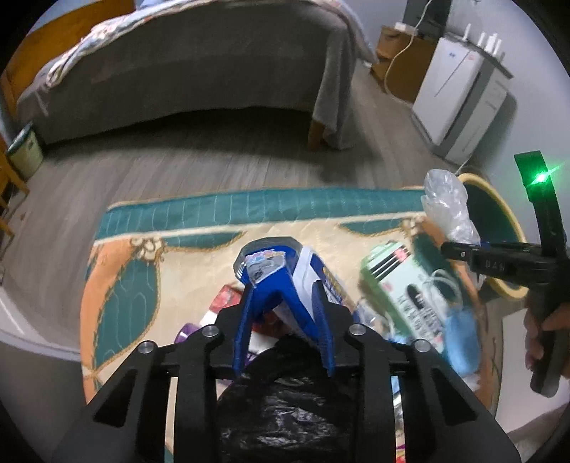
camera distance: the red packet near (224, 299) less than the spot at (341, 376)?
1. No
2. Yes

1.

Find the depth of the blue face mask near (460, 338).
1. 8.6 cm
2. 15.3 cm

2.

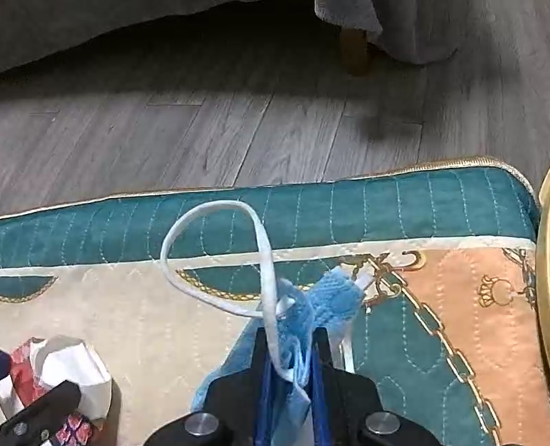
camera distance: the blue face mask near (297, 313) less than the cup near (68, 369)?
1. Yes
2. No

1.

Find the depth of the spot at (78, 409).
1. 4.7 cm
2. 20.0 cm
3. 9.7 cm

2.

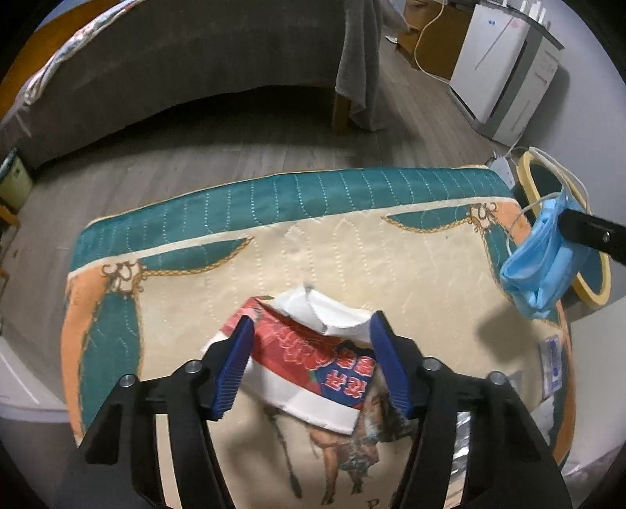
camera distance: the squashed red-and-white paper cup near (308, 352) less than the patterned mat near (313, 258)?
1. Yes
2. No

1.

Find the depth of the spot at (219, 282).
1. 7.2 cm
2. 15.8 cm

2.

